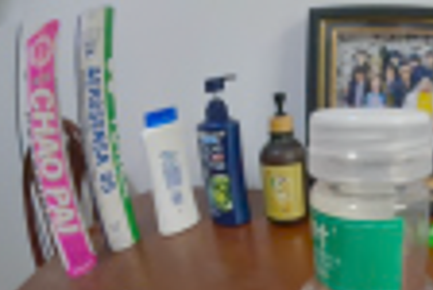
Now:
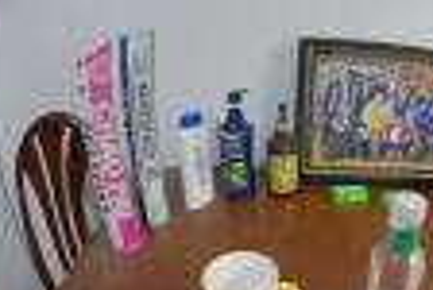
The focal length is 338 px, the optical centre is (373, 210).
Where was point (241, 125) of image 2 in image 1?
[224, 123]
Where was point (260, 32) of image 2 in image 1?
[266, 13]
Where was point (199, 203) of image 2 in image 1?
[176, 226]
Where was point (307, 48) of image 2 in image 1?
[320, 21]
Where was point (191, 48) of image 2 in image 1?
[189, 40]
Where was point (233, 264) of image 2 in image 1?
out of view
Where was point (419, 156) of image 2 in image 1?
out of view
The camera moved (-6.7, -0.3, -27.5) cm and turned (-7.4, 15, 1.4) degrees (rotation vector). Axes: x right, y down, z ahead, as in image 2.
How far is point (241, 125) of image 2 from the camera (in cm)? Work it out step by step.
Same point in image 1: (224, 123)
Lens distortion: too large to triangulate
Estimated depth ≈ 63.4 cm
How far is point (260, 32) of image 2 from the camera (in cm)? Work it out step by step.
Same point in image 1: (266, 13)
Lens distortion: too large to triangulate
Estimated depth ≈ 68.0 cm
